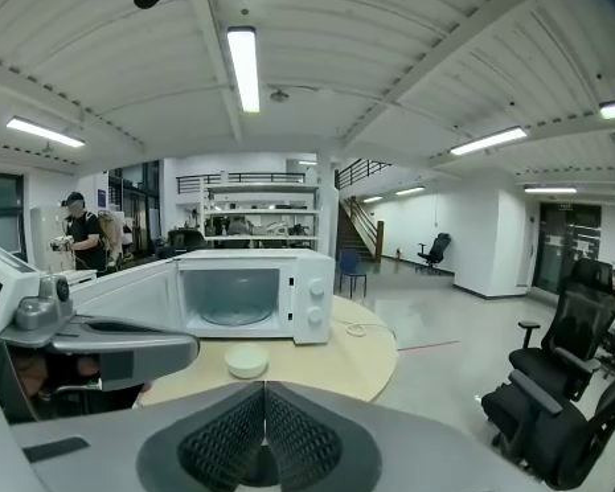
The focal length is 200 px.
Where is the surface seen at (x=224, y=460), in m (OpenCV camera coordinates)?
(-0.031, 0.088, 0.049)

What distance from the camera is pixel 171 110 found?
221.2 cm

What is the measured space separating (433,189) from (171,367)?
20.493 ft

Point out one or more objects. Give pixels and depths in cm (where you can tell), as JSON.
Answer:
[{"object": "bowl", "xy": [247, 360], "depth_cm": 38.1}, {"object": "person", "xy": [86, 237]}]

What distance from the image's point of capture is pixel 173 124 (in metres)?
2.594

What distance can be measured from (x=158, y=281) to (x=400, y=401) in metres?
1.698

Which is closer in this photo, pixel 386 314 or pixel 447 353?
pixel 447 353

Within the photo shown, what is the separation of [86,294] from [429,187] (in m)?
6.370

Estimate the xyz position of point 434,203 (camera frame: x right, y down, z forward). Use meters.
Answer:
(3.343, -1.205, 5.073)

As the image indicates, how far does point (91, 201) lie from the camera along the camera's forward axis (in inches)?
115.94

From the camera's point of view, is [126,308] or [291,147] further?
[291,147]

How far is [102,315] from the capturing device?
0.205 metres

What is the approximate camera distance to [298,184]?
326.5 cm

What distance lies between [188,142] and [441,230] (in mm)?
6010

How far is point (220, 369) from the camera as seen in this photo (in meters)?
0.385

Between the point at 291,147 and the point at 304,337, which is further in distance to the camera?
the point at 291,147

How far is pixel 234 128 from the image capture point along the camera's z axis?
2.841 meters

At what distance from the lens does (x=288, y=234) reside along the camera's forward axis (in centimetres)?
346.3
